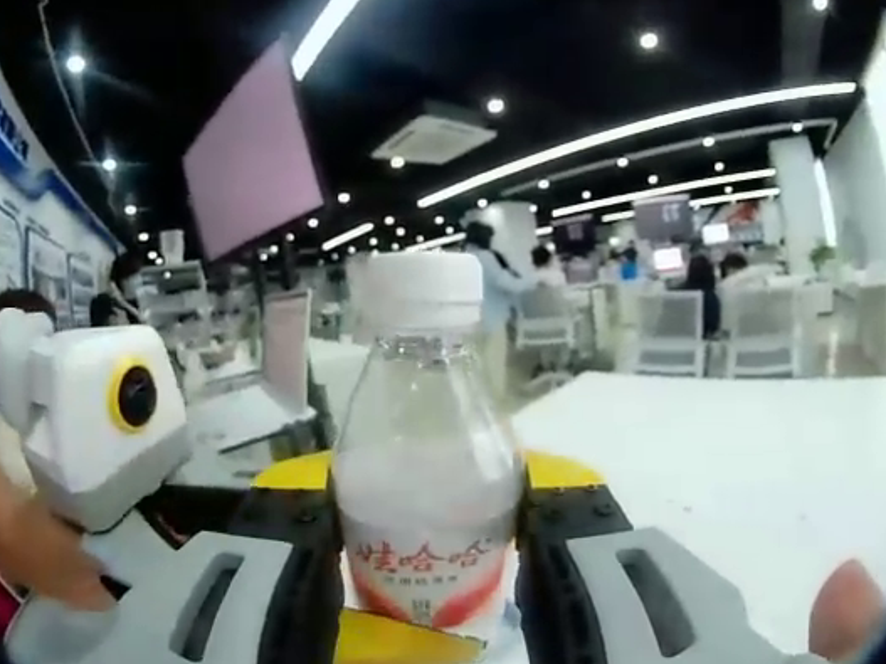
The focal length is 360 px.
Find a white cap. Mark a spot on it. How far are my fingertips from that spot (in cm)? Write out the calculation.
Where the fingertips would meet: at (456, 446), depth ≈ 12.8 cm
White cap: at (416, 291), depth ≈ 8.1 cm
Ahead = object depth - fingertip depth = 8.1 - 12.8 = -4.7 cm
Right of the fingertips ≈ -1.4 cm
Down from the fingertips ≈ -5.7 cm
Distance = sqrt(ahead^2 + right^2 + down^2) = sqrt((-4.7)^2 + (-1.4)^2 + (-5.7)^2) = 7.5 cm
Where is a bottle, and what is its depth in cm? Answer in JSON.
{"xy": [427, 468], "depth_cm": 7.6}
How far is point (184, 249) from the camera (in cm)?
380.3
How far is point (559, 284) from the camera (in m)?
2.765
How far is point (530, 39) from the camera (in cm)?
214.5
